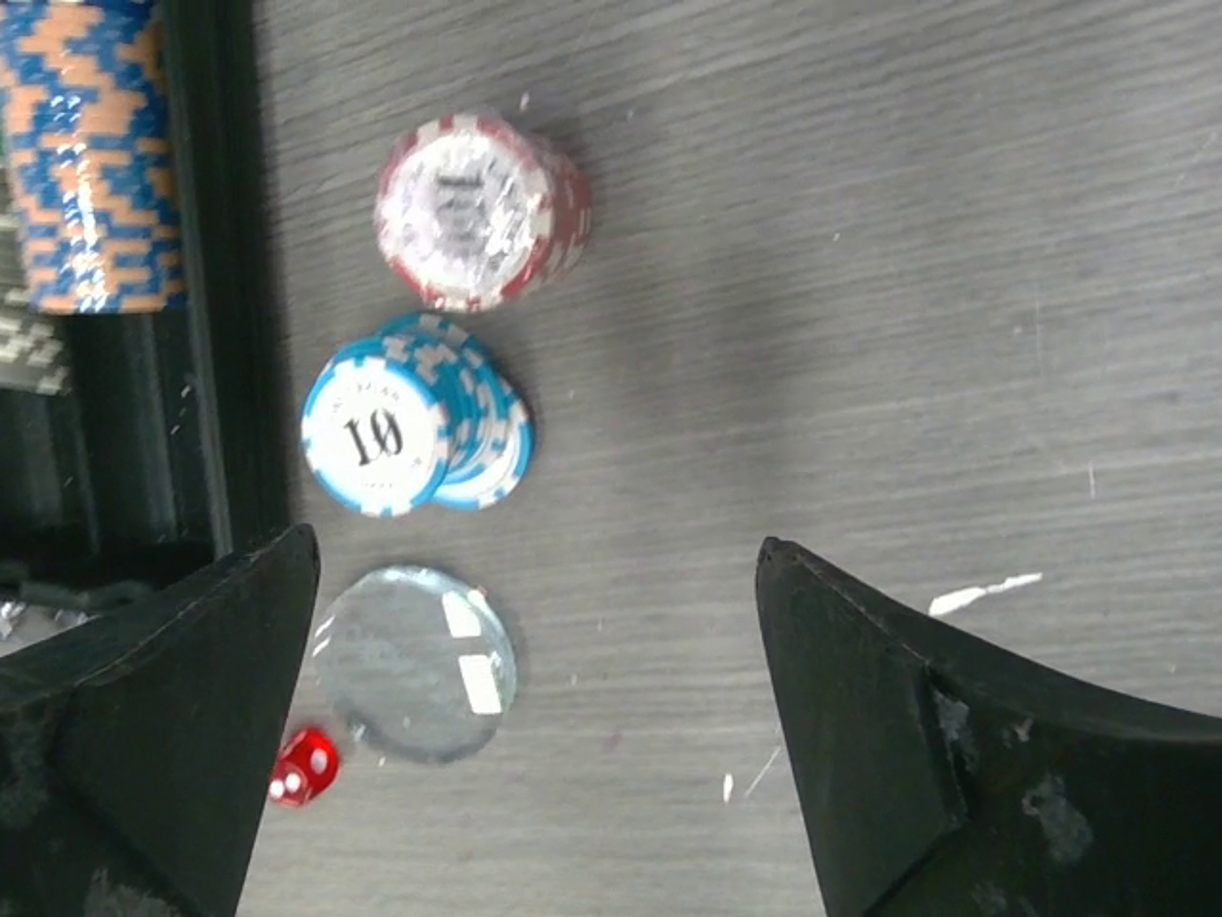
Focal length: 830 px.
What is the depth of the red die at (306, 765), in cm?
25.2
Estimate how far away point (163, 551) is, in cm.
24.4
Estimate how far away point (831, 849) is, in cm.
11.1
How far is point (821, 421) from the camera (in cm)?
20.4
